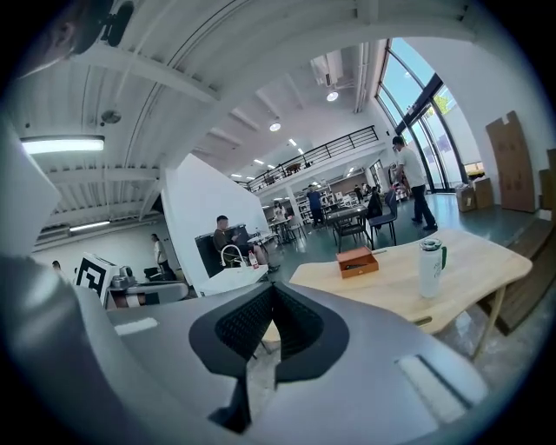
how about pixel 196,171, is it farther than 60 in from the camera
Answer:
yes
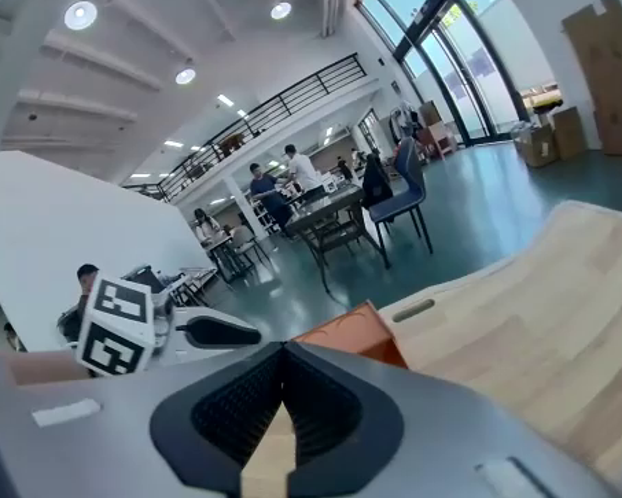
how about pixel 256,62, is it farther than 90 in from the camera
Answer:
yes
